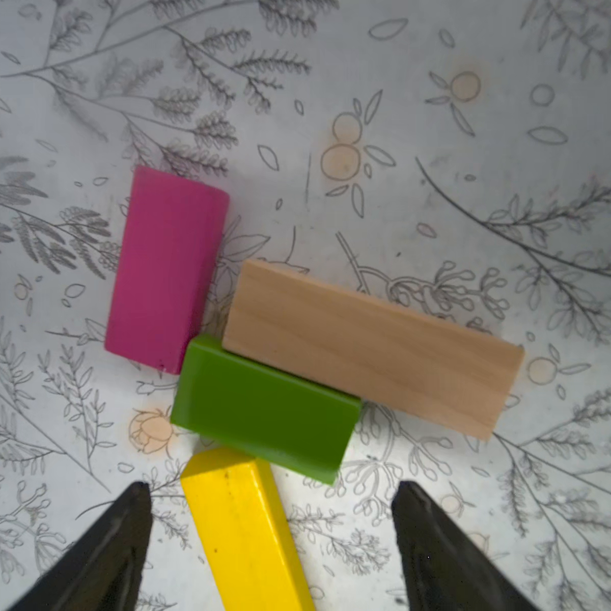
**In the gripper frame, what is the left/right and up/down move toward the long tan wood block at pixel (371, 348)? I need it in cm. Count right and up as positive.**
[3.0, 2.8]

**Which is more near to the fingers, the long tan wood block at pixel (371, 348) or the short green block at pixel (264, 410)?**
short green block

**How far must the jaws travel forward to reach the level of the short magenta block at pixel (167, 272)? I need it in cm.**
4.3

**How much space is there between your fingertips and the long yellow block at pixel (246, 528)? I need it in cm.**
3.8

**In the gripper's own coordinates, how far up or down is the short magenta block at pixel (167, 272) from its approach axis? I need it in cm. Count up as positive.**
4.6

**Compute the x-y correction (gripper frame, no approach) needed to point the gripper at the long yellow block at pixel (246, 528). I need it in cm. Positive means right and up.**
[-1.0, -3.4]

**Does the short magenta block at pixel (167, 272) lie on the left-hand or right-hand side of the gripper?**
left

